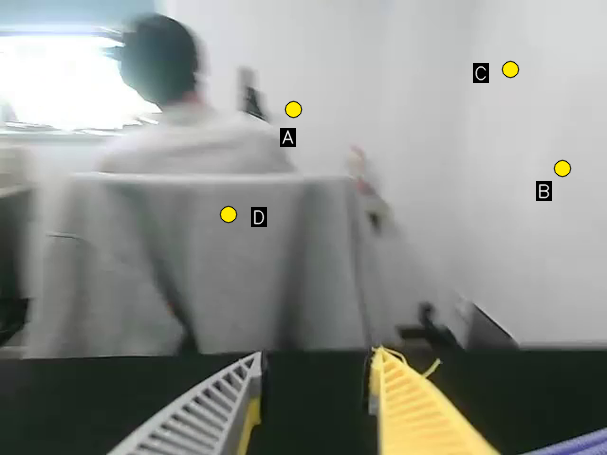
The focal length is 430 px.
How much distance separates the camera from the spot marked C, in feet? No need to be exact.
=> About 5 ft from the camera.
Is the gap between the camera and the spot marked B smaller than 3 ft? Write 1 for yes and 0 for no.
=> 0
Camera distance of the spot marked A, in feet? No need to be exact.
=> Depth: 7 ft.
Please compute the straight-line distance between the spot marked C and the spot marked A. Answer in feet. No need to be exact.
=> My estimate is 3 ft.
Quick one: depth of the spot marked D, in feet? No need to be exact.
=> The depth is 2 ft.
